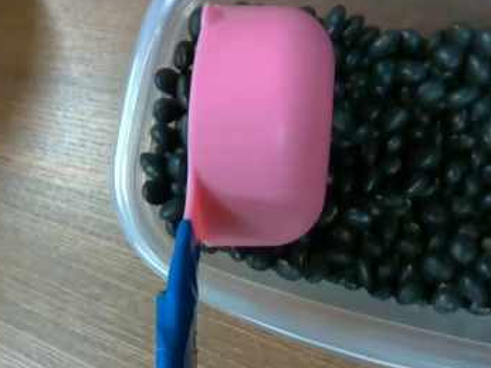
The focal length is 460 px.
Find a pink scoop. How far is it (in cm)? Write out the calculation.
Location: (263, 67)
Edge pixels: (189, 123), (330, 129)
Span in pixels = √((330 - 189)² + (129 - 123)²) = 141 px
True span ≈ 4.0 cm
Distance = focal length · true span / span in pixels = 460 · 4.0 / 141 = 13.0 cm
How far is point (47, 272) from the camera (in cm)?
24.8
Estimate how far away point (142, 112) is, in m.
0.15
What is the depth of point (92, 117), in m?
0.24
